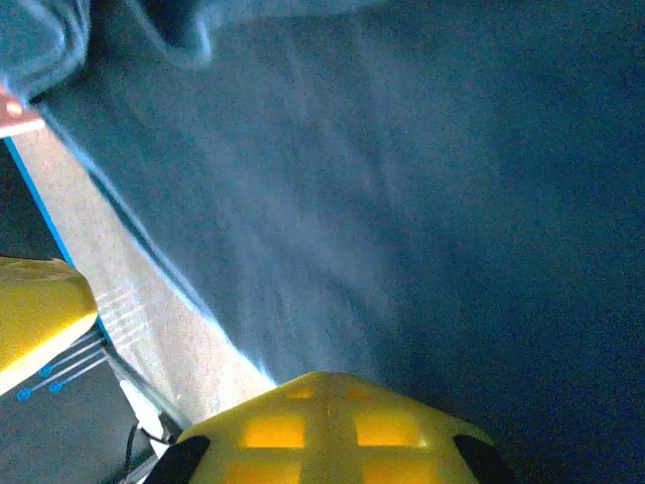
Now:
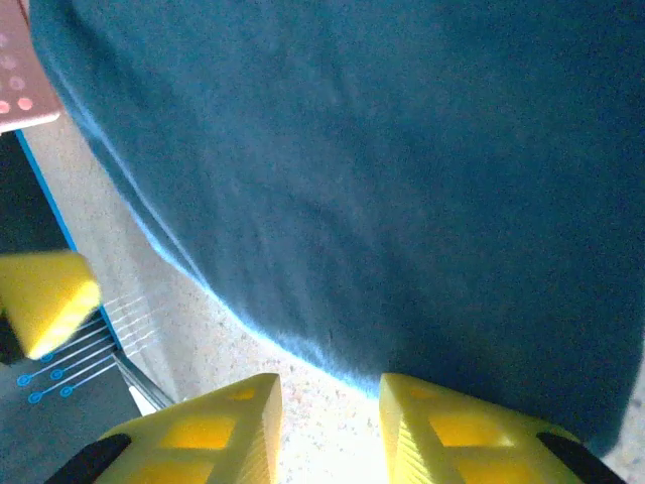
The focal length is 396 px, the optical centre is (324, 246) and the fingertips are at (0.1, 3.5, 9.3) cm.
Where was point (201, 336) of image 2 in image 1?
[201, 345]
